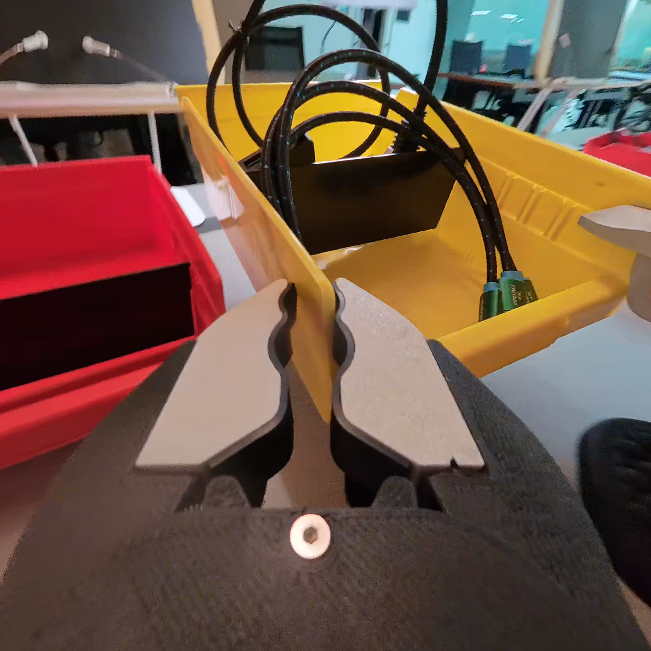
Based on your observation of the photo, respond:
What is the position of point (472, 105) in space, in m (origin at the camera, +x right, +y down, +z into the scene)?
(1.318, -2.004, 2.991)

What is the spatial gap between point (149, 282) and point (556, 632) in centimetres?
26.4

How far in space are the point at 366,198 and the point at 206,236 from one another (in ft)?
0.94

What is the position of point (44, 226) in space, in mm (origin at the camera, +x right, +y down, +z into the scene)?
(-307, -109, 348)

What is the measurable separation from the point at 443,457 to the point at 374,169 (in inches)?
8.20

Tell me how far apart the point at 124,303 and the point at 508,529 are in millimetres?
263

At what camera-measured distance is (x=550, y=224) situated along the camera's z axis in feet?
0.76

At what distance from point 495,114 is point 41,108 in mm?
3854

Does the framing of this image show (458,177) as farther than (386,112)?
No

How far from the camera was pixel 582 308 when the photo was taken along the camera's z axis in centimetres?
18.0

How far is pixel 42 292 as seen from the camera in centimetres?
20.9

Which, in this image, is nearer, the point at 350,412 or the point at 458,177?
the point at 350,412

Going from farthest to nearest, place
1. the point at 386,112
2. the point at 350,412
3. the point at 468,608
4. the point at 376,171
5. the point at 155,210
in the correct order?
the point at 155,210, the point at 386,112, the point at 376,171, the point at 350,412, the point at 468,608

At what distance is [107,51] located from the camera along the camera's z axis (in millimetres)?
339

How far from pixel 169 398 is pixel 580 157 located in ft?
0.86

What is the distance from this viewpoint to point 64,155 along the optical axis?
6.186ft

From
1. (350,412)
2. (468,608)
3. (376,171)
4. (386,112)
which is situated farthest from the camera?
(386,112)

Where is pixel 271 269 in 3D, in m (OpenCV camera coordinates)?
(-0.028, -0.029, 0.166)

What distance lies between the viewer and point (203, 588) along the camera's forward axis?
0.05 meters

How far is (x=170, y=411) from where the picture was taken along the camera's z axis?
73 millimetres

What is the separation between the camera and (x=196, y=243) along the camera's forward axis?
0.23m

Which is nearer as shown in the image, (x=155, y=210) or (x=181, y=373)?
(x=181, y=373)

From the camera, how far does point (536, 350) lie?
184mm
